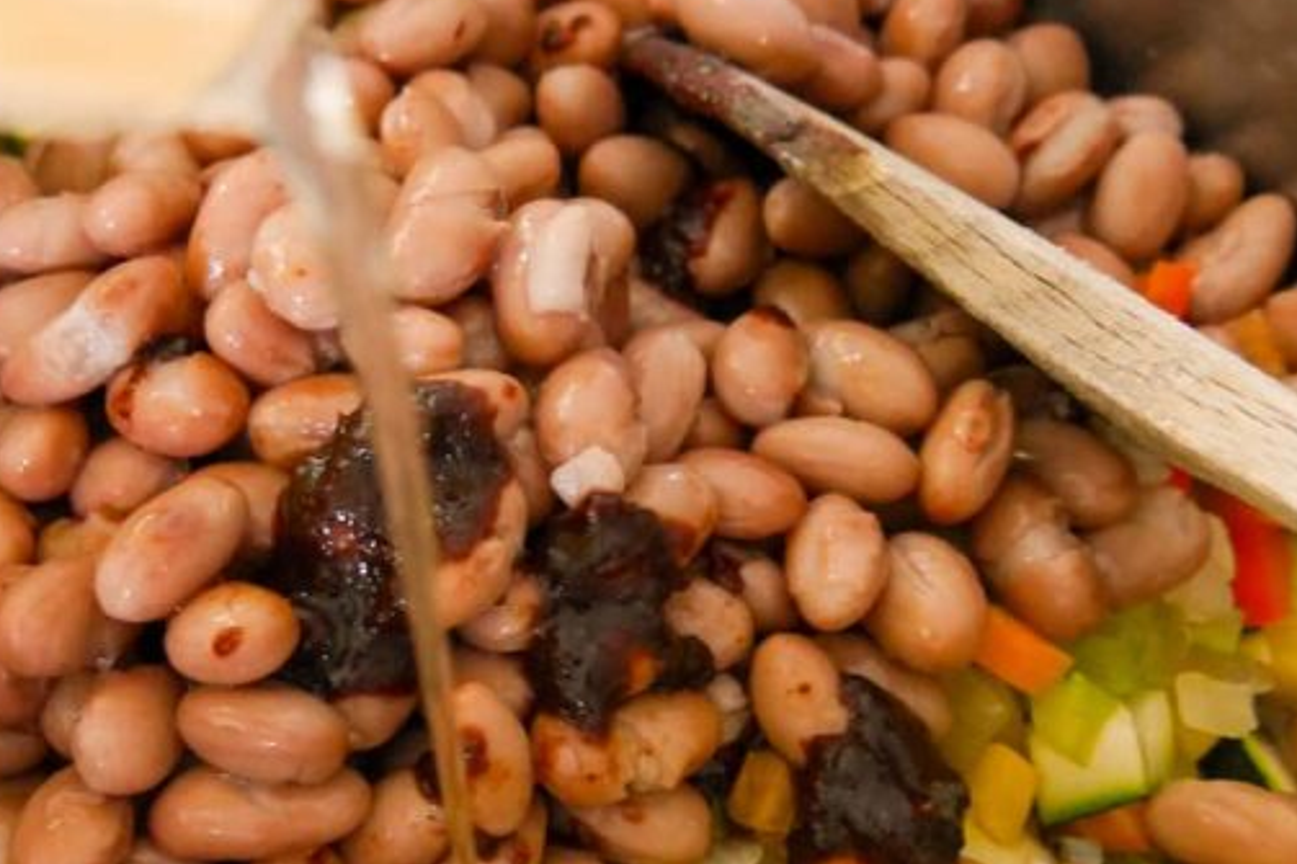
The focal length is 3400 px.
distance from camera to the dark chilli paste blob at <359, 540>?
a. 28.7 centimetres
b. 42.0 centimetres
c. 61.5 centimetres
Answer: a
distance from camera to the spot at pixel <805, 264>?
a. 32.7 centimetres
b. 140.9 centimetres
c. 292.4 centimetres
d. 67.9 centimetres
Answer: a
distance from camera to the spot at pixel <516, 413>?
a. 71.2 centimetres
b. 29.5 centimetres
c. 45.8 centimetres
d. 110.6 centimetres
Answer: b
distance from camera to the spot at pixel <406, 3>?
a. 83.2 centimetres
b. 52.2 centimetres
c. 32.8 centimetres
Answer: c
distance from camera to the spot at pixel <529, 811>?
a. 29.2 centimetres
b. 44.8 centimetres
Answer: a
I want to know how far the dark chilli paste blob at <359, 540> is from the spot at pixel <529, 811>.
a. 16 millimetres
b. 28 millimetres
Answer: b
